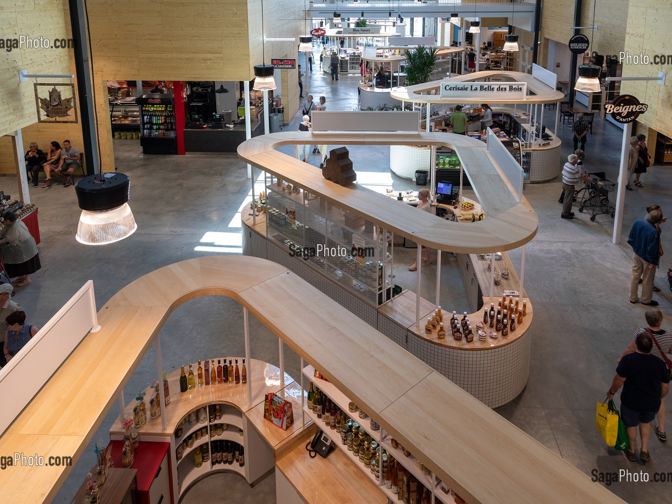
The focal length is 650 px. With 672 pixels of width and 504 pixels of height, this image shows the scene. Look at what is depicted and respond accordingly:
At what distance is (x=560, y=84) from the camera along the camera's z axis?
25661 mm

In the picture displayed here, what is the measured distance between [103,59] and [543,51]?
18137mm

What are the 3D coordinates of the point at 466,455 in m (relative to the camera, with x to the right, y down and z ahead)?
(0.83, 1.28, 4.10)

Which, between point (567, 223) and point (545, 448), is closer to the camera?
point (545, 448)

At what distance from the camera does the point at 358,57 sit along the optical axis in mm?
34635

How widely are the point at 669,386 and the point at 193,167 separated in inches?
509

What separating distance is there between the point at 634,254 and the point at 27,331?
831 centimetres

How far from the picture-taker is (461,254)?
11.1 m

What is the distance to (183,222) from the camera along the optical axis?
1313 centimetres

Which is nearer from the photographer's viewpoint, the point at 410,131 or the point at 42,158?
the point at 410,131

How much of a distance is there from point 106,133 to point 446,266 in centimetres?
948

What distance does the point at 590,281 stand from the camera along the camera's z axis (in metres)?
10.5

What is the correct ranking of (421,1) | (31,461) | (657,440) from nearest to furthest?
(31,461) < (657,440) < (421,1)

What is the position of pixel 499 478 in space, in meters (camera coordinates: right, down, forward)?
(0.99, 1.37, 3.92)

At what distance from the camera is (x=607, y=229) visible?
12642 mm

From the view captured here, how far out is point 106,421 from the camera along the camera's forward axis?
7258mm

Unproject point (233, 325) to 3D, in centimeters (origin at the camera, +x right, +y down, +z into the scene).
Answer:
(-147, 105, 923)

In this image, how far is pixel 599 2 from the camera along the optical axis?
788 inches

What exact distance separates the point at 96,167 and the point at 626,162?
457 inches

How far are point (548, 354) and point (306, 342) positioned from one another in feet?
14.7

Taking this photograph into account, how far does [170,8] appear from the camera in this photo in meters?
14.9

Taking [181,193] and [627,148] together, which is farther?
[181,193]

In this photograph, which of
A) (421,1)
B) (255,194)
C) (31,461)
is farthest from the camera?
(421,1)
